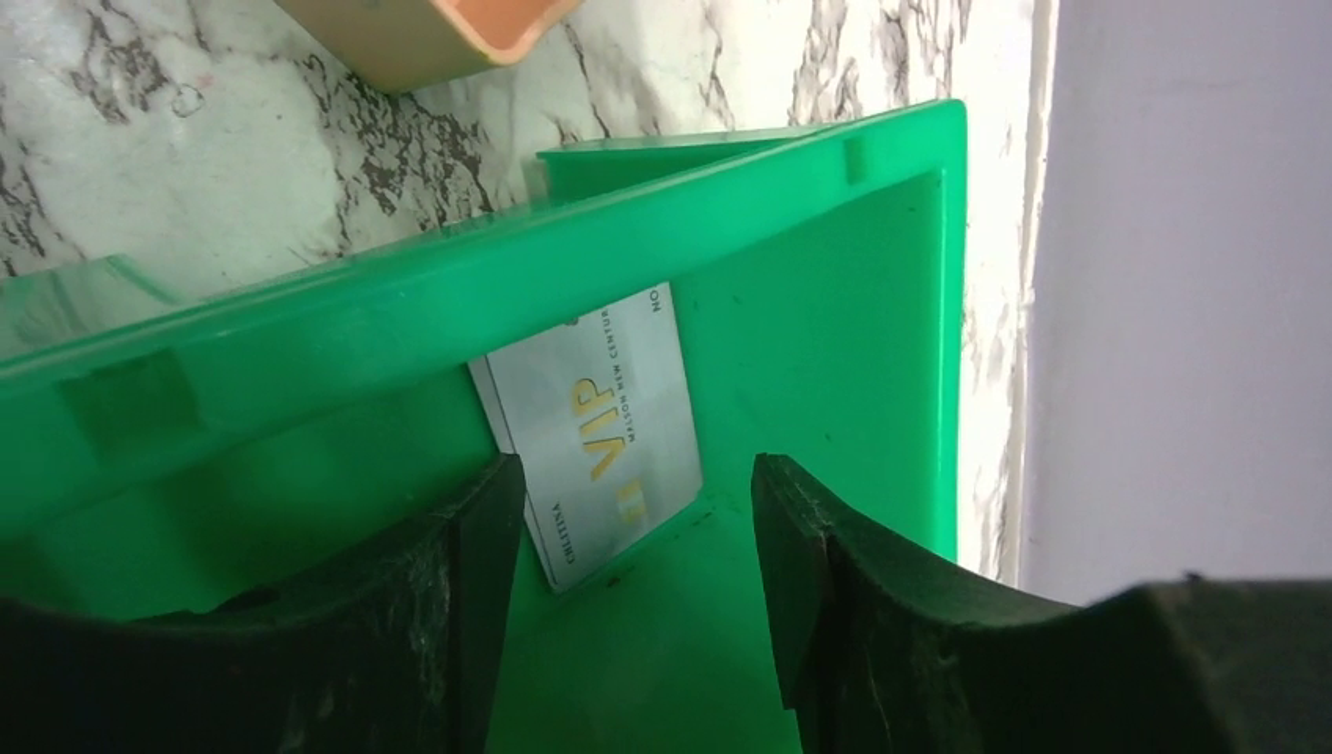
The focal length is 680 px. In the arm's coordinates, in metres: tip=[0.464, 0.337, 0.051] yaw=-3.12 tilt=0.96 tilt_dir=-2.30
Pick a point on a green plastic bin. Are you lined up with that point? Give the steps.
Green plastic bin: pixel (233, 428)
Spot straight below the gripper: (574, 441)
Offset right in the image ≈ -0.083 m
Offset up in the image ≈ 0.038 m
Image right, in the arm's axes = (cos(yaw), sin(yaw)) = (cos(-3.12), sin(-3.12)) = (-1.000, -0.022)
Image up, in the arm's axes = (-sin(yaw), cos(yaw)) = (0.022, -1.000)
Move = offset right × image right + offset up × image up = -0.083 × (-1.000, -0.022) + 0.038 × (0.022, -1.000) = (0.084, -0.036) m
Target = tip + move = (0.464, 0.337) + (0.084, -0.036) = (0.548, 0.301) m
Length of the move = √(0.084² + (-0.036)²) = 0.091 m
Lined up (within 0.02 m)? 0.091 ≥ 0.02, so no
